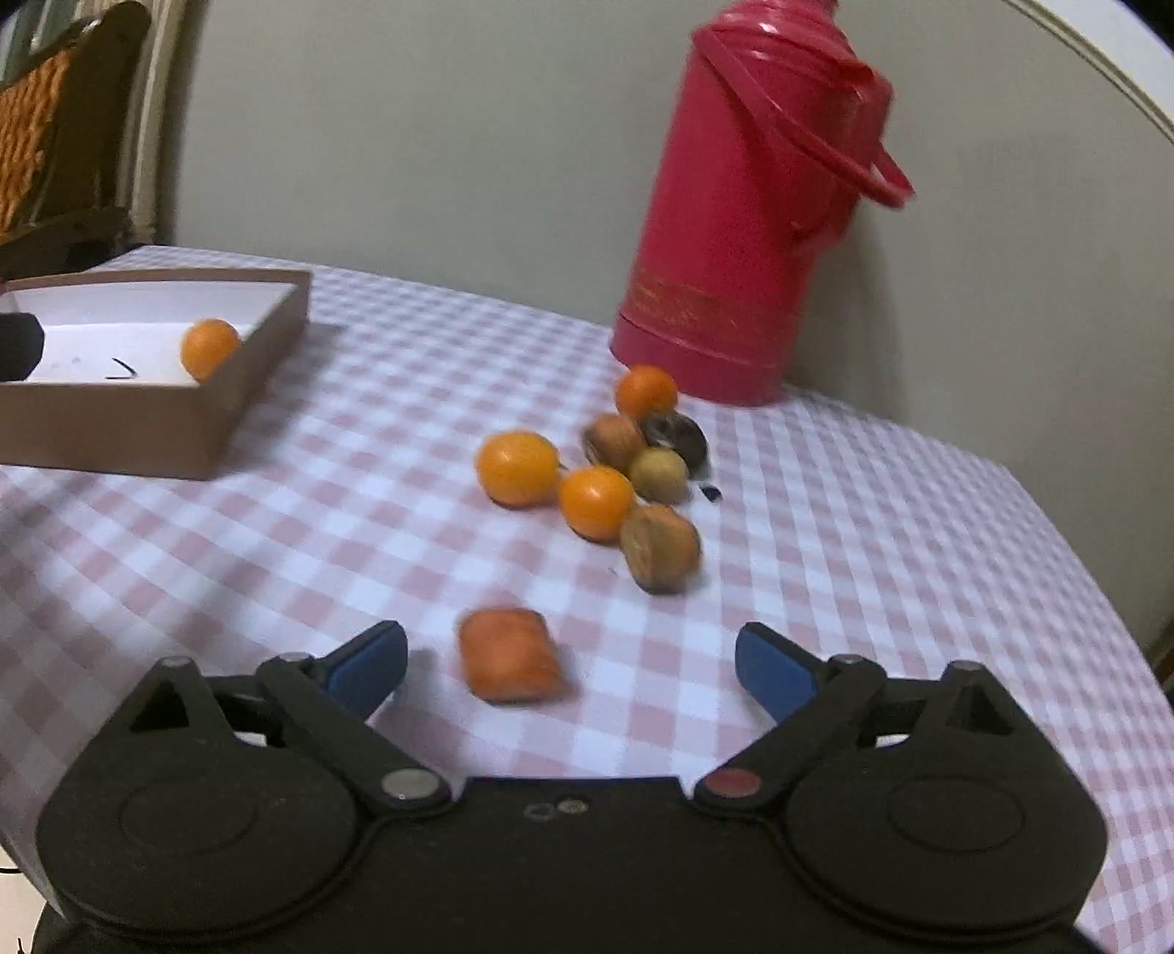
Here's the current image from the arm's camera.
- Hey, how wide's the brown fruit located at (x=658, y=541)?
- 0.033 metres
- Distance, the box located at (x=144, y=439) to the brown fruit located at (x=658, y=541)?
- 0.222 metres
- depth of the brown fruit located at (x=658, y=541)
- 0.198 metres
